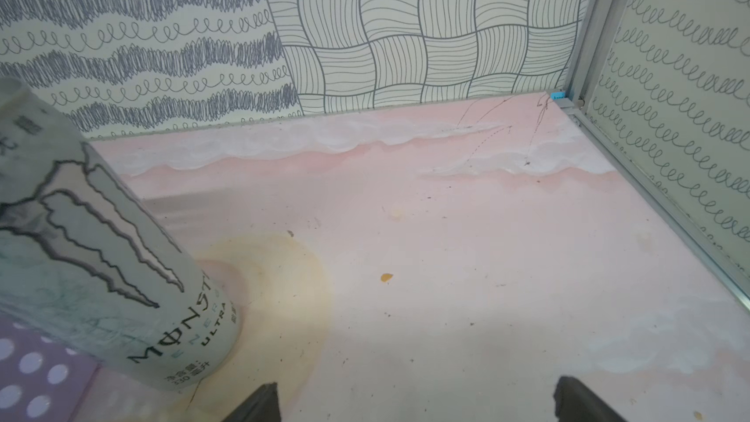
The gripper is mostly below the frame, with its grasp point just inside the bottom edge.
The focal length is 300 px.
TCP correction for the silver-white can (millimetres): left by 123, up by 20
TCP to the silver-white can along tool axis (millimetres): 30
